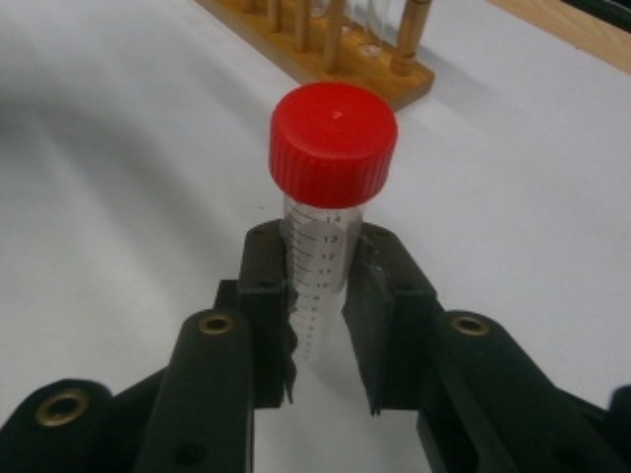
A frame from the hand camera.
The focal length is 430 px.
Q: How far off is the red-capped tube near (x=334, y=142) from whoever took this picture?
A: 0.055 m
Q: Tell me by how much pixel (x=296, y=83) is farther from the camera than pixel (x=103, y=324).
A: 0.108 m
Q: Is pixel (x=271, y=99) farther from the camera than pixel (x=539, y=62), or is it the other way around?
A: pixel (x=539, y=62)
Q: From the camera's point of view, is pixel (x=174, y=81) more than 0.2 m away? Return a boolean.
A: true
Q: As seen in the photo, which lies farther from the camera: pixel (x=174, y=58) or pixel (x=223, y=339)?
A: pixel (x=174, y=58)
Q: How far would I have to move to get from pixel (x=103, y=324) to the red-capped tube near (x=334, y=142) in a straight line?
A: 0.176 m
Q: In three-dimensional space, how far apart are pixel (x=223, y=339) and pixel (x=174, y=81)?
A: 0.268 m
